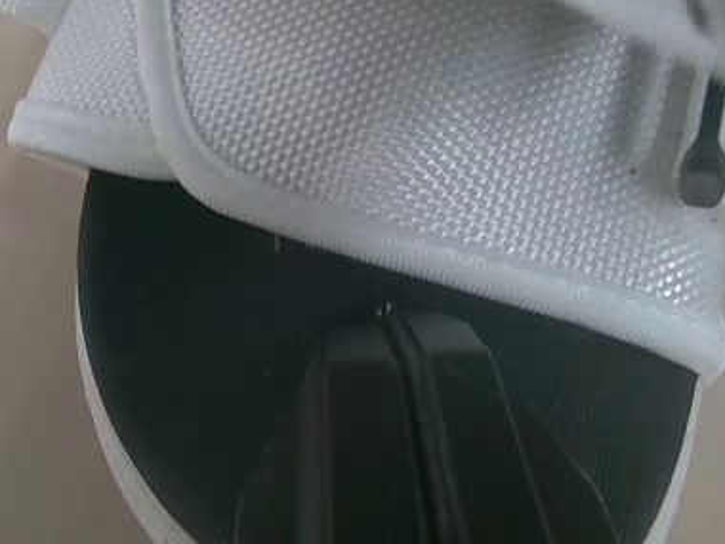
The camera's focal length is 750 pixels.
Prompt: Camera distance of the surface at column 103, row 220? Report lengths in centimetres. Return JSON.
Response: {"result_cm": 10.4}

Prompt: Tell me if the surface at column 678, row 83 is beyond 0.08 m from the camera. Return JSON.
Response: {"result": true}

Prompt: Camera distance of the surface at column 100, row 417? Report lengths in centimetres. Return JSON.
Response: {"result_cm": 9.8}

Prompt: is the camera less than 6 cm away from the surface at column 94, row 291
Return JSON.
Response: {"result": false}

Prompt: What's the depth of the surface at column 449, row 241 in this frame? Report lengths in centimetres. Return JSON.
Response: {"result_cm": 9.4}

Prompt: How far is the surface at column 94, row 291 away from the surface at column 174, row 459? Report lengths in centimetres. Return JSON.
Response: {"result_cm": 2.6}

